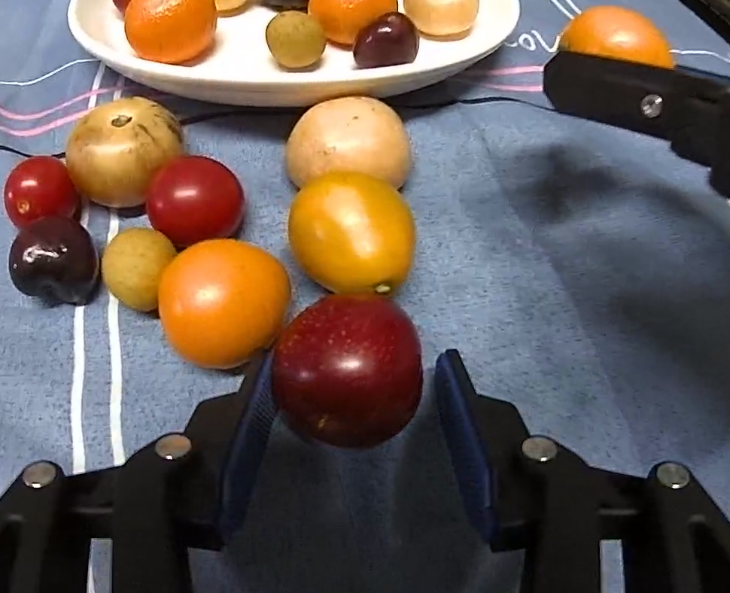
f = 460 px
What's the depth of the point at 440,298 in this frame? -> 15.2 cm.
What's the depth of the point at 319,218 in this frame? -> 12.9 cm.
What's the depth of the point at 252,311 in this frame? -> 11.4 cm.
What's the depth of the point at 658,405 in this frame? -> 13.4 cm.
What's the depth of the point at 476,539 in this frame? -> 11.3 cm.
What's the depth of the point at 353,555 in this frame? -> 10.9 cm.
